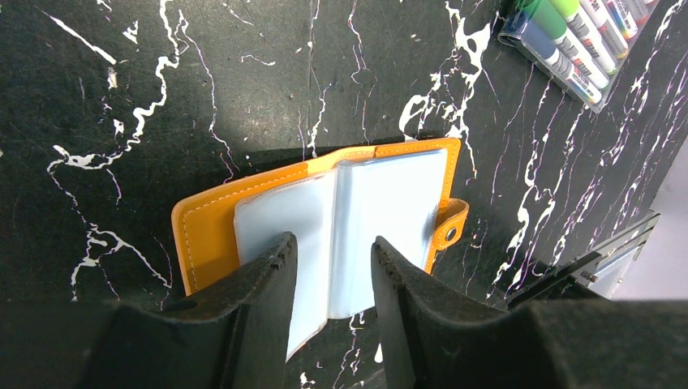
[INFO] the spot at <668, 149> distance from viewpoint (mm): 466
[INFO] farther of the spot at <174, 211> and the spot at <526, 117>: spot at <526, 117>
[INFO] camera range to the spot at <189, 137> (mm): 126
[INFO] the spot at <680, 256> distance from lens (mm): 554
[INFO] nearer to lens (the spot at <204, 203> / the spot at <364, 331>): spot at <204, 203>
